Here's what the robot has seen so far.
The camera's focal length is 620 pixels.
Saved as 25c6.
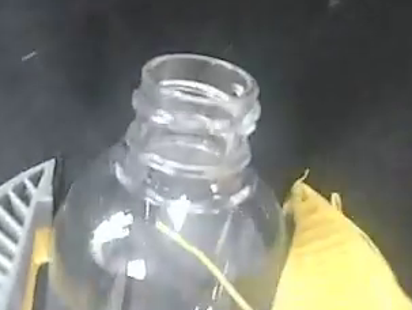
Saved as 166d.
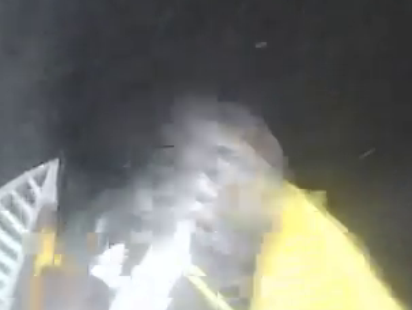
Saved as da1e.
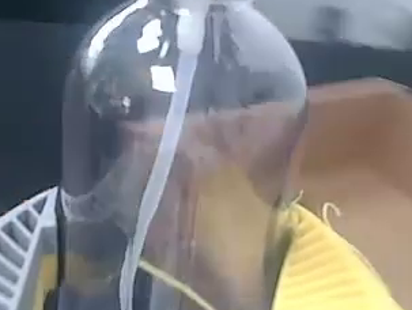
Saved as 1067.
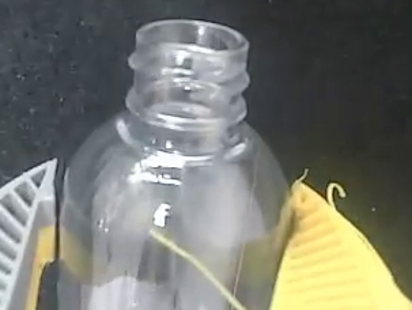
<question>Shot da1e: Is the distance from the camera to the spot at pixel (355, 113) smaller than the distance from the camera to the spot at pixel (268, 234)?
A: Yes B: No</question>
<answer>B</answer>
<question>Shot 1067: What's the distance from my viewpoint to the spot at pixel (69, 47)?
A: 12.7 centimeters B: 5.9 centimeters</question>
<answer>A</answer>
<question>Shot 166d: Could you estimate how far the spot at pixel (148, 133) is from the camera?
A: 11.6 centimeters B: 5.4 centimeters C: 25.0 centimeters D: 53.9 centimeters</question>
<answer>A</answer>
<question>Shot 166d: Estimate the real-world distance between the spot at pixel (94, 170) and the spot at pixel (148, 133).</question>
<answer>1.2 centimeters</answer>
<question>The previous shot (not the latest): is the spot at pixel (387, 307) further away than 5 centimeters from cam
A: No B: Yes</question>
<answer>B</answer>
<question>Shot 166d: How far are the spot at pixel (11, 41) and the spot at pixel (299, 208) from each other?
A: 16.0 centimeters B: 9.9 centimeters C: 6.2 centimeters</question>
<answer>C</answer>
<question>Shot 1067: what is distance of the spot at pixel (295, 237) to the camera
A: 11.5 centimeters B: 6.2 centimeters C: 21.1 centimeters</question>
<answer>A</answer>
